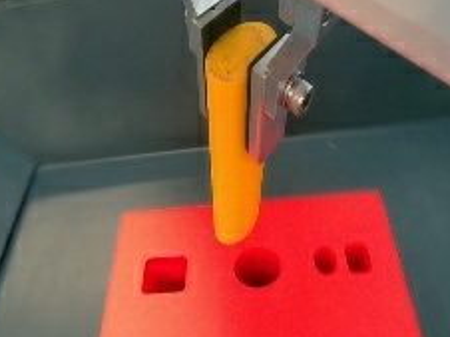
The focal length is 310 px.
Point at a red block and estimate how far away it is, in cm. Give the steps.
Pixel: (313, 314)
Edges: (104, 316), (415, 316)
Size in the image = 415 - 104 = 311 px
Actual size ≈ 22.9 cm
Distance = focal length · actual size / size in the image = 310 · 22.9 / 311 = 22.8 cm
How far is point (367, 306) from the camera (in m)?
0.223
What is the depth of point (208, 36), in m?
0.127
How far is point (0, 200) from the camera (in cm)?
35.2
